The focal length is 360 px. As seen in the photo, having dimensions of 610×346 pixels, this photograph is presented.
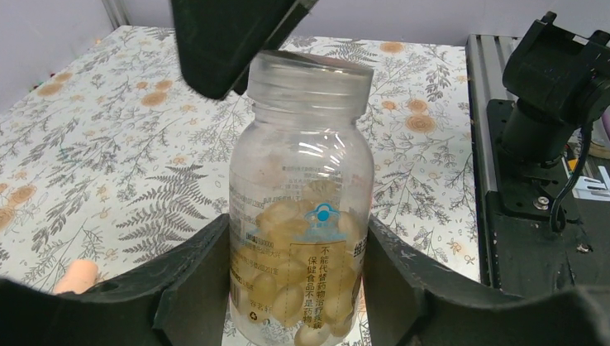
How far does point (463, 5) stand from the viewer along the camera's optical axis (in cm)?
61.9

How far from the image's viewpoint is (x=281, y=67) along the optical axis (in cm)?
9.8

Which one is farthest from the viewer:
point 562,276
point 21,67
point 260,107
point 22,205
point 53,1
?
point 53,1

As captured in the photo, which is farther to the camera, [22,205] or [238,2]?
[22,205]

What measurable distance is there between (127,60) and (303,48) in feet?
1.078

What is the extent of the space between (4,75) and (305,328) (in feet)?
2.348

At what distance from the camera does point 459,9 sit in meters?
0.626

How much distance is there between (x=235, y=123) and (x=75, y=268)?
26.5 centimetres

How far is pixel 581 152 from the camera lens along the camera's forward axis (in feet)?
1.151

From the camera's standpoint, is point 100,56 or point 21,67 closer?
point 21,67

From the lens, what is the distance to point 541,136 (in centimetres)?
37.0

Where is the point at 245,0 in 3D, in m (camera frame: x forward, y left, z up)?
(0.091, 0.015, 0.044)

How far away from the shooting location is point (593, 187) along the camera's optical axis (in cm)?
38.3

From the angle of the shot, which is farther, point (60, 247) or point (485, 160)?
point (485, 160)

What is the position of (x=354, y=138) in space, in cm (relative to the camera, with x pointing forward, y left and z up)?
(11.0, -1.5, 1.1)

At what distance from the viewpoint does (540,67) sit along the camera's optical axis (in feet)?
1.066

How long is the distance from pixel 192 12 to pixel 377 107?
441 mm

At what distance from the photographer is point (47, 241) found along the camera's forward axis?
1.236 feet

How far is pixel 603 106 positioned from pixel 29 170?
651 millimetres

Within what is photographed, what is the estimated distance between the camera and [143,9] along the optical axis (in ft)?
2.536

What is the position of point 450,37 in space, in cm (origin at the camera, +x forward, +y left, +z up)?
(66.0, -26.9, 25.0)

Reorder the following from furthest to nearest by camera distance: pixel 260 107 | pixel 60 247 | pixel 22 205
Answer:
pixel 22 205, pixel 60 247, pixel 260 107

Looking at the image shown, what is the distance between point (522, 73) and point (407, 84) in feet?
0.708
